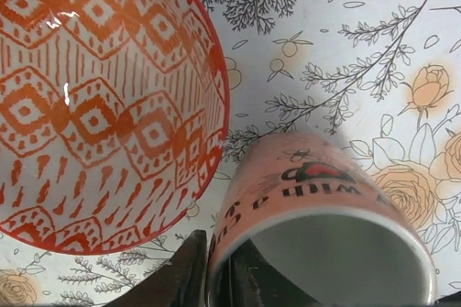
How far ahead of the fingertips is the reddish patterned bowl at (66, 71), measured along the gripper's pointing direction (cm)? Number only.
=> 7.6
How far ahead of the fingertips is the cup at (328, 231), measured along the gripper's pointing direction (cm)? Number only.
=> 1.5
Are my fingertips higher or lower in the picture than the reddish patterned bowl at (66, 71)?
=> lower
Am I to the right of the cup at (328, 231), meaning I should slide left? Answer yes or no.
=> no
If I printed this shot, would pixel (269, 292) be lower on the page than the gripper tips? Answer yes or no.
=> yes
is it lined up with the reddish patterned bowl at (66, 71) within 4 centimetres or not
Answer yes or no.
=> no
